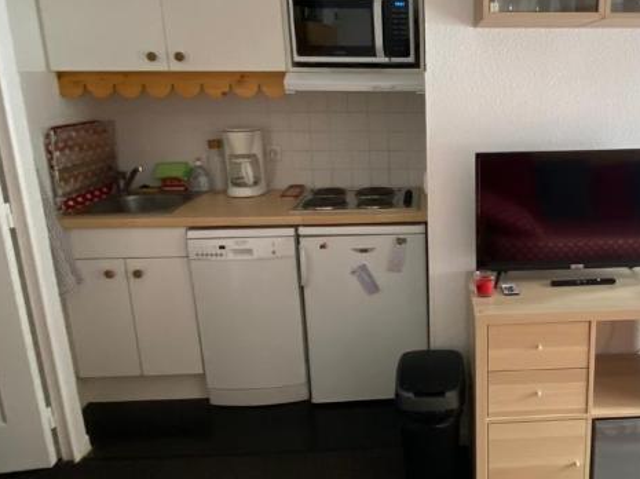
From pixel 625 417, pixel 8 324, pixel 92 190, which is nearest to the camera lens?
pixel 625 417

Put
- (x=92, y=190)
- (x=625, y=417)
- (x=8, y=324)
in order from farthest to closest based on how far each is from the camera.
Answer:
(x=92, y=190), (x=8, y=324), (x=625, y=417)

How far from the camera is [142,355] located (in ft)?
9.84

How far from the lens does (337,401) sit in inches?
113

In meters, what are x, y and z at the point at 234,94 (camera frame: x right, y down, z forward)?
(-0.38, -0.73, 3.05)

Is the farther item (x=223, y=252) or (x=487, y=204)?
(x=223, y=252)

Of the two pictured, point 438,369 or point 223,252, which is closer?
point 438,369

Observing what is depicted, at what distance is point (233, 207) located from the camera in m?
2.91

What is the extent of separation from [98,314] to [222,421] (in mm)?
737

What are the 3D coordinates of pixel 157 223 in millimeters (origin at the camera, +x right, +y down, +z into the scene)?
(-649, -75, 2764)

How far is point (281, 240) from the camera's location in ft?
8.74

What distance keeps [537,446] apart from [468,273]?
685 mm

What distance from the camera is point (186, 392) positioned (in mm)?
3127

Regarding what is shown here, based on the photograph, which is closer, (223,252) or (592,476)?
(592,476)

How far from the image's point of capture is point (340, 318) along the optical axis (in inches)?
107

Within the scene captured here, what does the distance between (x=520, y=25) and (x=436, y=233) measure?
32.4 inches

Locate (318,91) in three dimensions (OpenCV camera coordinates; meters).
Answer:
(0.03, -0.74, 2.92)

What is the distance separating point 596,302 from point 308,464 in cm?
137

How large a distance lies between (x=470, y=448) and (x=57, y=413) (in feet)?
5.53

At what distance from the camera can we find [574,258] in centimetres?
197

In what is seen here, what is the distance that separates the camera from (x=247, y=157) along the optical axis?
9.98ft

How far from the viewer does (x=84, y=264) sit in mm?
2888

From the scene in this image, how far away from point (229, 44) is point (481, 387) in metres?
1.87
